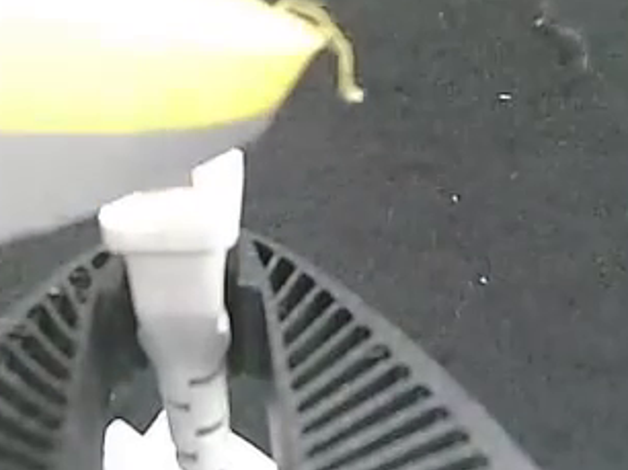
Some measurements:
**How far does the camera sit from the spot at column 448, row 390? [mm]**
100 mm.

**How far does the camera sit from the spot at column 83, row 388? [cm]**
10.0 cm.

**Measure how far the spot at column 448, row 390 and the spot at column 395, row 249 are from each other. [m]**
0.144 m.

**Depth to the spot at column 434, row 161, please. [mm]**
259 mm.

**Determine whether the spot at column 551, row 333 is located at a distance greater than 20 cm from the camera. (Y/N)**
Y.

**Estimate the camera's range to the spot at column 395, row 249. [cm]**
24.3 cm.

